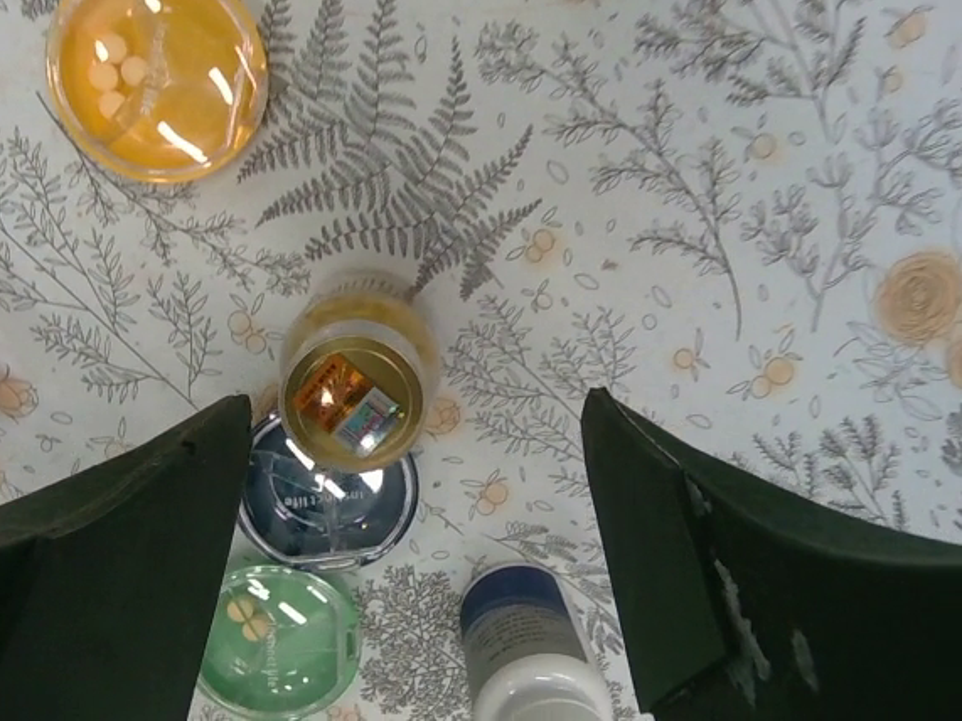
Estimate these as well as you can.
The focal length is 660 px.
Input: How far do the fingertips need to slide left or right to match up with the container at pixel (155, 56), in meters? No need to be exact. Count left as positive.
Output: +0.09
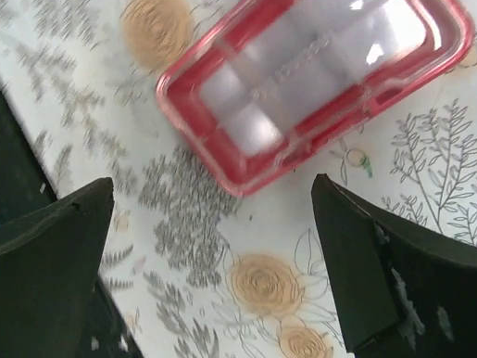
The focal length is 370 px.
Input: How far do the fingertips need to slide left or right to match up with the pill box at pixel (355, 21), in meters? No need to be exact. Count left as positive.
Output: -0.06
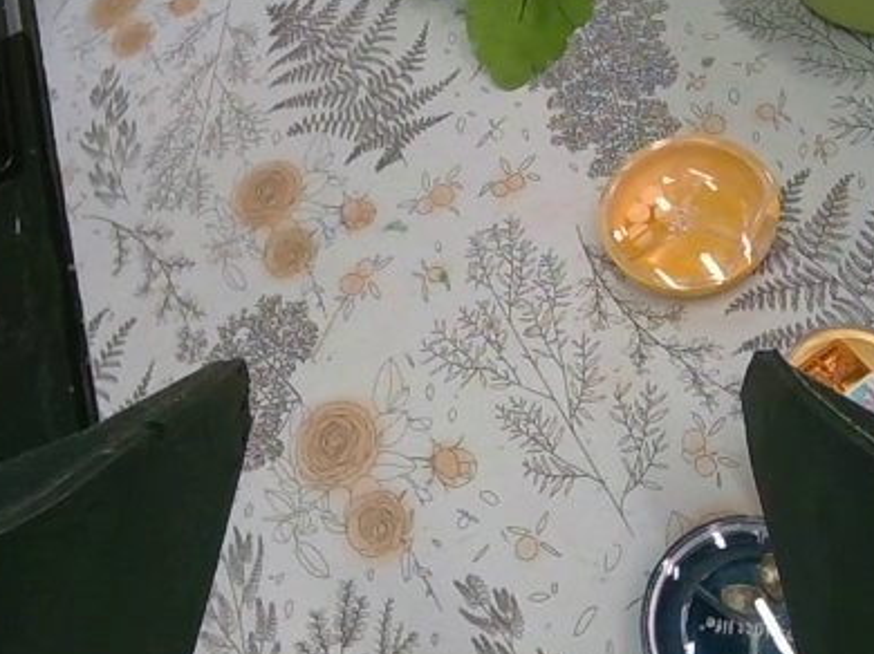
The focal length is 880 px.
Input: How far do the fingertips need to slide left or right to match up with the container at pixel (691, 207), in meters? No need to be exact. Use signs: + is left.
Output: -0.08
